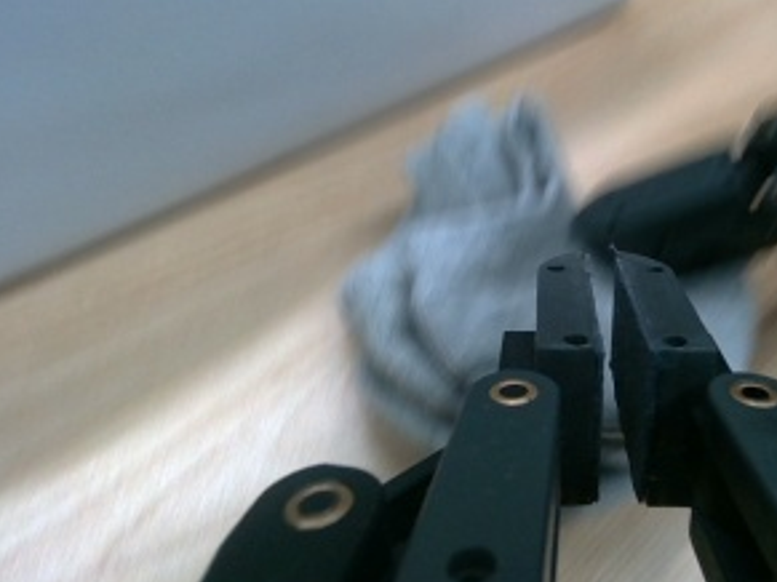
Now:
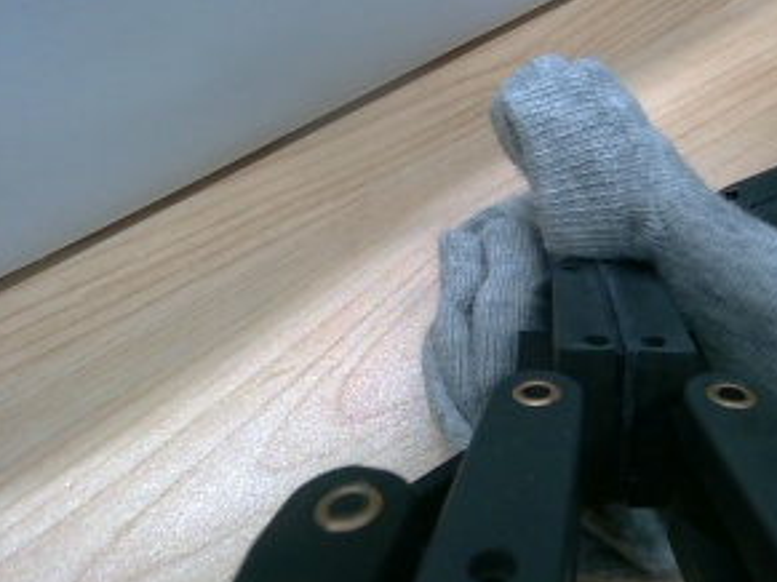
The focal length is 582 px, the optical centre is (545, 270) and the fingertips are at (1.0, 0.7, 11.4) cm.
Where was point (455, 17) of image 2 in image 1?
[453, 54]
